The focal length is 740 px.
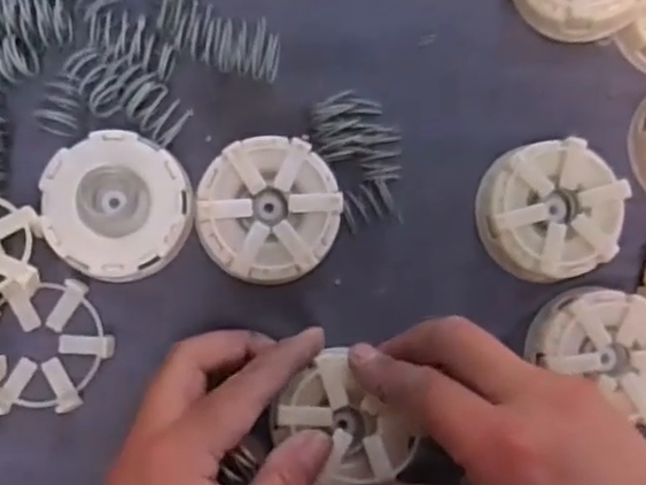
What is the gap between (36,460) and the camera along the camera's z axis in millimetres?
333

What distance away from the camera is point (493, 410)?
0.876 feet

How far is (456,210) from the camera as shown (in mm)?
365

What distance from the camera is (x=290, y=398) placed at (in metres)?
0.327

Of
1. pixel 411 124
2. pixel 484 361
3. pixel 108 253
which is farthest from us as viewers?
pixel 411 124

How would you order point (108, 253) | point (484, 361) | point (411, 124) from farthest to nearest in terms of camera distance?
point (411, 124), point (108, 253), point (484, 361)

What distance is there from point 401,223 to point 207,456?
0.145m

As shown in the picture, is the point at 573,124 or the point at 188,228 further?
the point at 573,124

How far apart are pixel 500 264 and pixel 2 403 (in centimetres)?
24.0

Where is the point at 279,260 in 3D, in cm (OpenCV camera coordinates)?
(-2.0, 0.8, 33.1)

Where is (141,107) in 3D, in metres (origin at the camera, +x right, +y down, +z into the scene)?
(-0.082, -0.061, 0.333)

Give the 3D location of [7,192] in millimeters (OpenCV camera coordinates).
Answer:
(-144, -23, 338)

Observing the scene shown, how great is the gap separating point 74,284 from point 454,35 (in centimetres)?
21.7

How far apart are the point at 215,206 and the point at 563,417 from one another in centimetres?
16.6

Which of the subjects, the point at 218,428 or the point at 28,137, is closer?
the point at 218,428

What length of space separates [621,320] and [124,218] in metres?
0.233

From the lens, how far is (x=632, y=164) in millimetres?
377

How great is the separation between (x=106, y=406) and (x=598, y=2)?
0.292 m

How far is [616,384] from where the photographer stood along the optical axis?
0.344m

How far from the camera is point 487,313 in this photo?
0.360 m

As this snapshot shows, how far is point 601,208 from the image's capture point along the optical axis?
349mm

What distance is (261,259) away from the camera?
33.0 cm

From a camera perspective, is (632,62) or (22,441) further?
(632,62)
